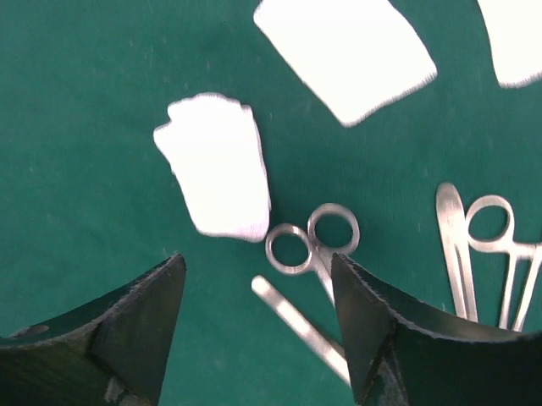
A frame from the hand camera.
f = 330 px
how far till the fingertips are even with the small white gauze at <209, 145>
Tell me briefly.
6.4 cm in the pointing direction.
Align with the small white gauze at <209, 145>: left or right? Tell me briefly.
Left, no doubt.
Under 9.1 cm from my fingertips to the thin silver instrument at <318, 258>?
yes
